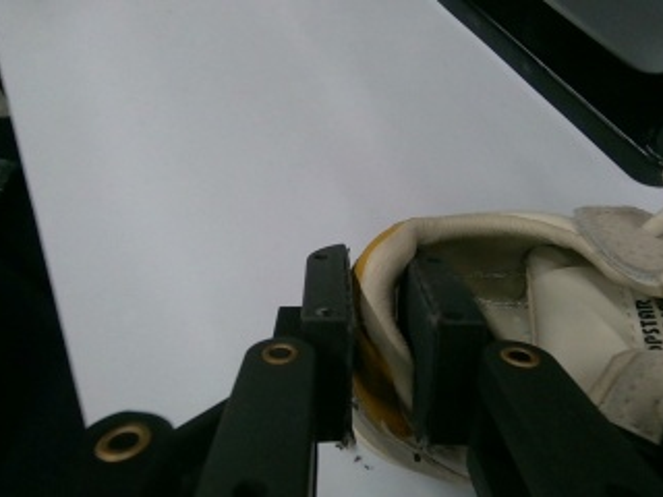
Question: Tell me how far into the scene point [417, 77] sits, measured from the camera. [mm] Reply in plain English.
Answer: In camera coordinates, point [417, 77] has a depth of 219 mm.

Question: depth from camera for point [581, 266]
[mm] Reply in plain English.
Answer: The z-distance from the camera to point [581, 266] is 113 mm.

Question: How far back from the lens is point [289, 79], in mm? Reply in plain English.
Answer: Point [289, 79] lies at roughly 233 mm from the camera.

Question: From where this photo was taken, how far away is point [369, 117], in mm? Reply in plain English.
Answer: Point [369, 117] is at a depth of 214 mm.

Question: Depth estimate for point [164, 156], please. [mm] Reply in plain English.
Answer: Relative to the camera, point [164, 156] sits at a depth of 225 mm.

